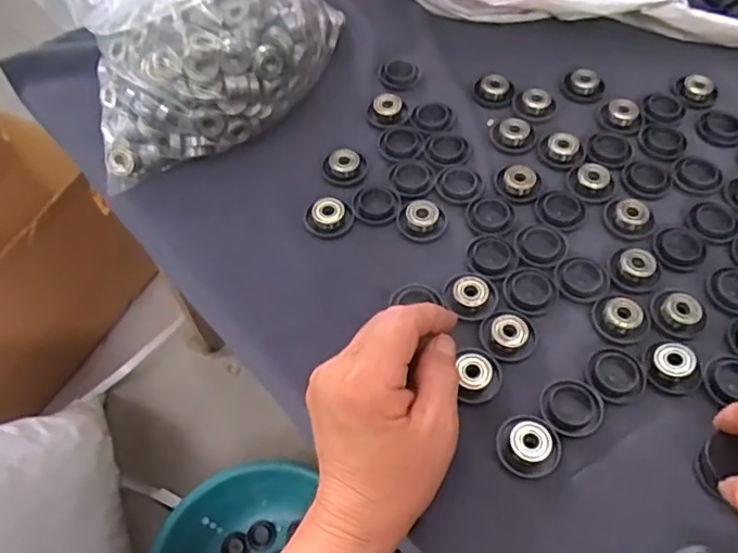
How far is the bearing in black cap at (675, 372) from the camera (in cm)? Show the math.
Opposite edges: (644, 364), (700, 364)
Actual size: about 3.2 cm
Size in pixels = 700 - 644 = 56 px
Focal length: about 640 px
Distance from the camera = focal length * actual size / size in pixels = 640 * 3.2 / 56 = 36.6 cm
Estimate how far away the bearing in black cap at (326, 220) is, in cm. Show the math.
Opposite edges: (304, 218), (354, 218)
Actual size: about 3.4 cm
Size in pixels = 354 - 304 = 50 px
Distance from the camera = focal length * actual size / size in pixels = 640 * 3.4 / 50 = 43.5 cm
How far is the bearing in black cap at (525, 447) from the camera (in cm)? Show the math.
Opposite edges: (495, 447), (561, 447)
Actual size: about 3.6 cm
Size in pixels = 561 - 495 = 66 px
Distance from the camera = focal length * actual size / size in pixels = 640 * 3.6 / 66 = 34.9 cm
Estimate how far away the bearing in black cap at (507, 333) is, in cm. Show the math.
Opposite edges: (479, 336), (536, 337)
Actual size: about 3.4 cm
Size in pixels = sqrt((536 - 479)^2 + (337 - 336)^2) = 57 px
Distance from the camera = focal length * actual size / size in pixels = 640 * 3.4 / 57 = 38.2 cm
